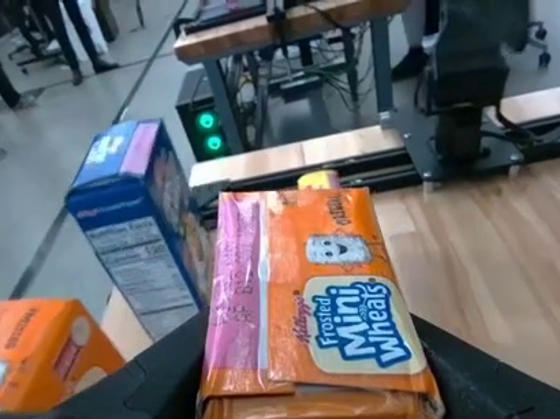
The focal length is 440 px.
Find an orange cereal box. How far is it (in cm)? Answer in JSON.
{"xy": [321, 411], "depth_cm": 7.0}
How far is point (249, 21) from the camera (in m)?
1.51
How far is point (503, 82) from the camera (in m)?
0.50
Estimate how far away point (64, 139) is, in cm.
352.4
